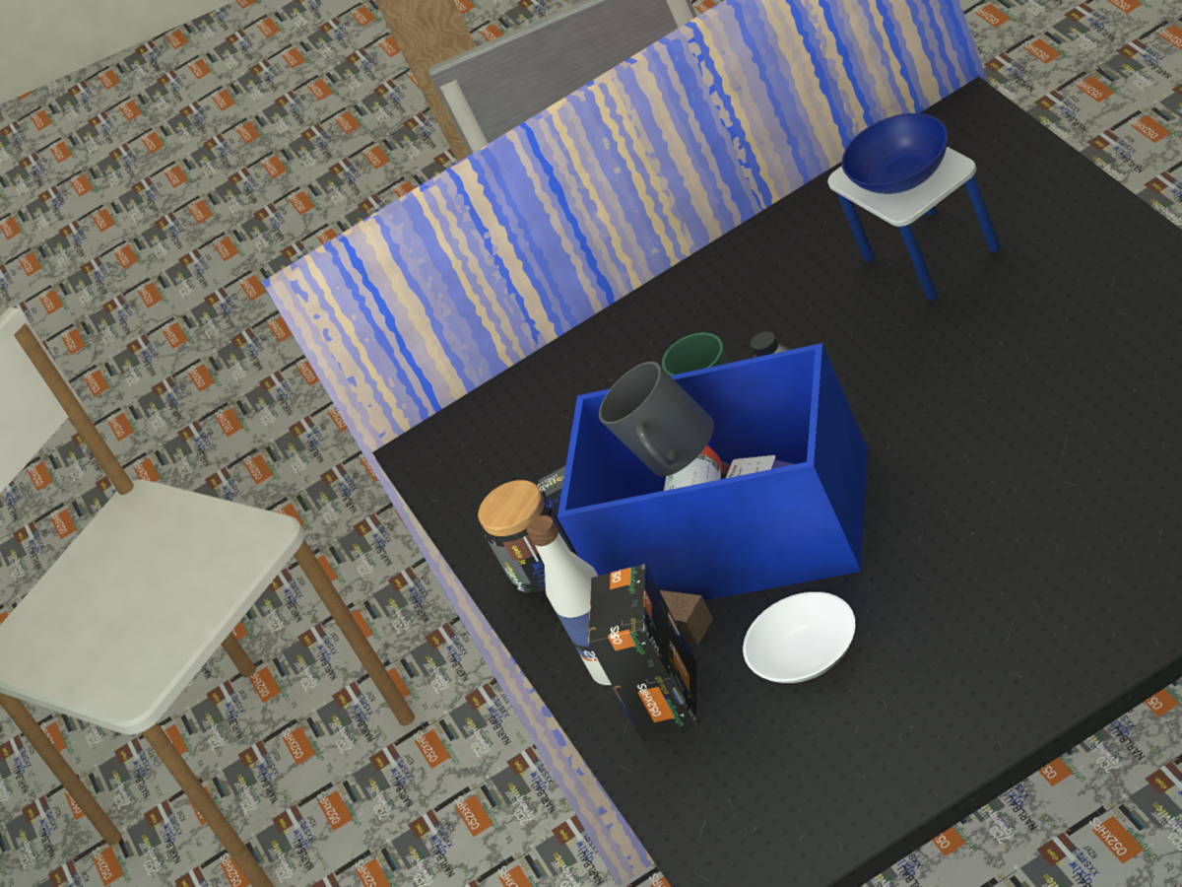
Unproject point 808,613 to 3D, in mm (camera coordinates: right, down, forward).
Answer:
(240, 188, 3118)

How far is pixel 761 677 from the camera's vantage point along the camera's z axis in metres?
3.091

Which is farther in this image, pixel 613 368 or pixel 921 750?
pixel 613 368

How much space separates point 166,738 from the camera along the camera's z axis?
4228 mm

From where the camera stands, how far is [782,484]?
3072 mm

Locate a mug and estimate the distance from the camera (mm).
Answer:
(656, 419), 3154 mm

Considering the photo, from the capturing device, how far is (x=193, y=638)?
426.7 centimetres

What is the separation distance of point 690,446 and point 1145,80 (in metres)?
2.270

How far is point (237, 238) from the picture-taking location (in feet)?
19.402

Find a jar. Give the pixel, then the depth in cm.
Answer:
(511, 534), 326.3 cm

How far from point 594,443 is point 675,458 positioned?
153 millimetres

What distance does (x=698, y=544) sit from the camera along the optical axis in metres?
3.150

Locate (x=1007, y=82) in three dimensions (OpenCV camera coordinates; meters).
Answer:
(0.783, -0.679, 5.304)

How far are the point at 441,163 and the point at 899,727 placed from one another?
3.066 m

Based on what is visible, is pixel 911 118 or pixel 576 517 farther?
pixel 911 118

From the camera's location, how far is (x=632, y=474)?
3355mm

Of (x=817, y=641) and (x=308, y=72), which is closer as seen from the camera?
(x=817, y=641)

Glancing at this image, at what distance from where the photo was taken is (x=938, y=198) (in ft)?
11.047

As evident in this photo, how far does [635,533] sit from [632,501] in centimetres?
5.0
